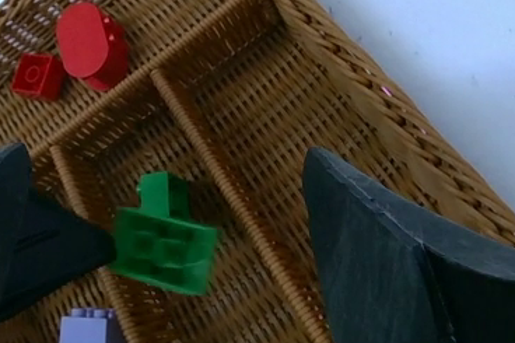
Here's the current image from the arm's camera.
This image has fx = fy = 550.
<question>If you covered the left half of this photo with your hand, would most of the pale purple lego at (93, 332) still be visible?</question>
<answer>No</answer>
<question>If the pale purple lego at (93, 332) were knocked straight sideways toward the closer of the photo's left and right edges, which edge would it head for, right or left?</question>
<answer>Left</answer>
